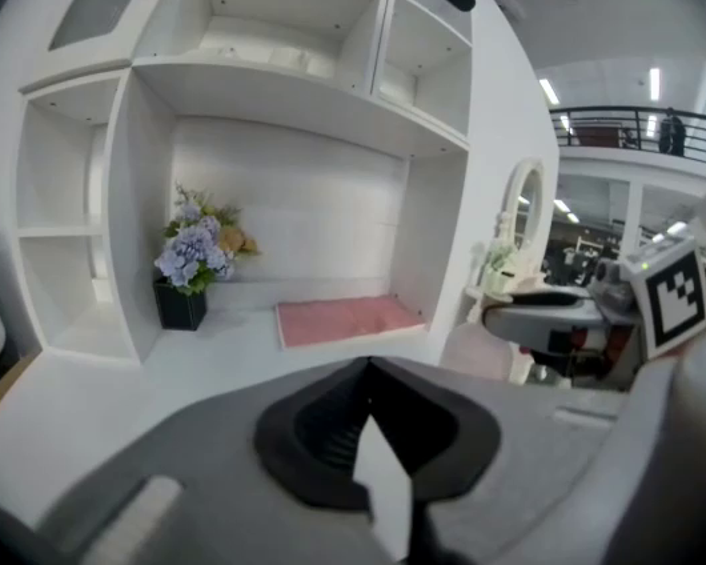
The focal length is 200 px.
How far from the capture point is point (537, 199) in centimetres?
106.7

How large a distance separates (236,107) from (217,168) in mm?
161

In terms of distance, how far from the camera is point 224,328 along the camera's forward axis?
1.466ft

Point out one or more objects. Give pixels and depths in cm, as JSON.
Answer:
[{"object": "flower pot", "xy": [191, 261], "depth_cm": 29.7}]

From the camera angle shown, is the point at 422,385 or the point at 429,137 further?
the point at 429,137

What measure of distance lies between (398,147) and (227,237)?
0.515 meters

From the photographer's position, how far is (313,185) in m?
0.521

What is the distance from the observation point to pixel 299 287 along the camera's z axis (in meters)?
0.599

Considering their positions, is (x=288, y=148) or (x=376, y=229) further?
(x=376, y=229)

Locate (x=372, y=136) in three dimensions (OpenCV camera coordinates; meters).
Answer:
(0.049, -0.376, 0.438)

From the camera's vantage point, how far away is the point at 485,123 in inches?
25.96

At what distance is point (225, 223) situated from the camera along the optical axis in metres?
0.442

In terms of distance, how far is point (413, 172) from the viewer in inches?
22.98

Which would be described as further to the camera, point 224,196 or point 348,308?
point 348,308

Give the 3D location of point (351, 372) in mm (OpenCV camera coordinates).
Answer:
(-1, 45, 97)

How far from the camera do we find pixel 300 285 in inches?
23.64

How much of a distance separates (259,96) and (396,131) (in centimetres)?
30.4

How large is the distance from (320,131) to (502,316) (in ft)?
1.832
